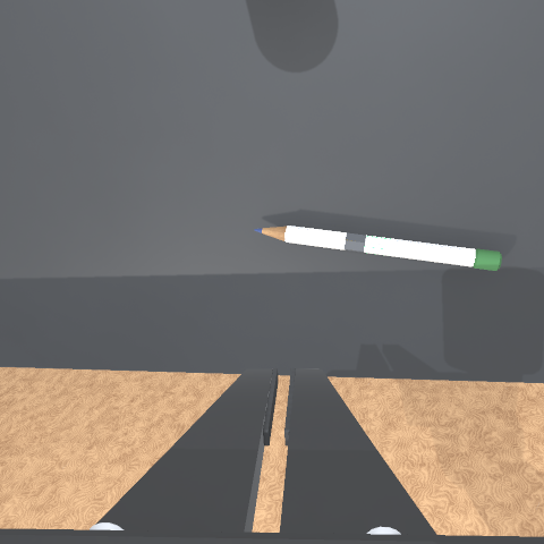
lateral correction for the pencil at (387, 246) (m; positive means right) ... 0.04
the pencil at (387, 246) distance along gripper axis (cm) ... 11
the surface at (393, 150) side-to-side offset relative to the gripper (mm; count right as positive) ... 40
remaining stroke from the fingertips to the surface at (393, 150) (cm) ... 12
